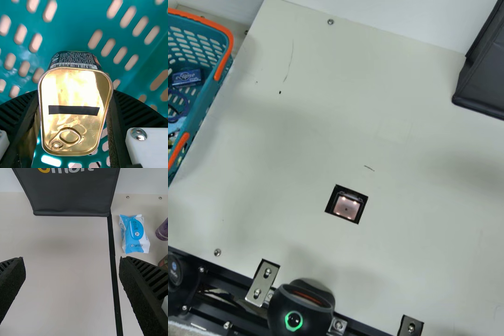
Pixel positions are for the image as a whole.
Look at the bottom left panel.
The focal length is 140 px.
Measured from the camera, the farther of pixel (23, 318) and the wipes pack @ (134, 235) is the wipes pack @ (134, 235).
From where the picture was taken, pixel (152, 284) is about 8.1 cm away.
Along the camera's viewing axis, pixel (23, 209) is 54.8 cm out.
